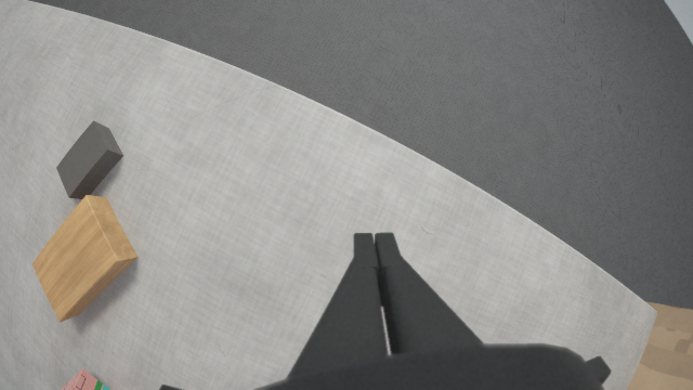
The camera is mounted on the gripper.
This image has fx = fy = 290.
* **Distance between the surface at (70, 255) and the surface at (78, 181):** 44 millimetres
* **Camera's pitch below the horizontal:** 81°
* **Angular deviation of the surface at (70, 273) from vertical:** 90°
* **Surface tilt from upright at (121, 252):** 1°
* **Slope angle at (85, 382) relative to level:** 90°
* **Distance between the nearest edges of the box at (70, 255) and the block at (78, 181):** 11 millimetres
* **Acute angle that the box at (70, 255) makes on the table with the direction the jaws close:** 37°
